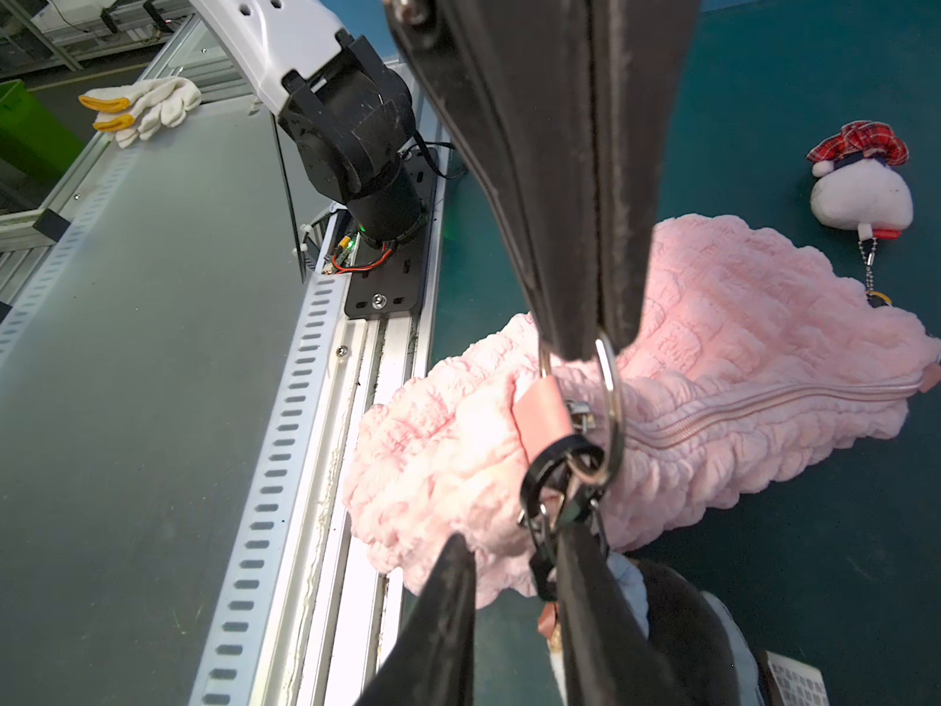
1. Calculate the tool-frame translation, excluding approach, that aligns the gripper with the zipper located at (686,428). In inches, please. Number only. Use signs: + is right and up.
(2.9, -0.8)
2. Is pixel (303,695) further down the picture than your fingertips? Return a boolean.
true
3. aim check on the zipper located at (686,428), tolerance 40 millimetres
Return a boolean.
false
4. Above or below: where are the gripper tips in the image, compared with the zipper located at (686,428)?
below
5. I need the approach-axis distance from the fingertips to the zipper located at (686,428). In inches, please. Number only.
3.0
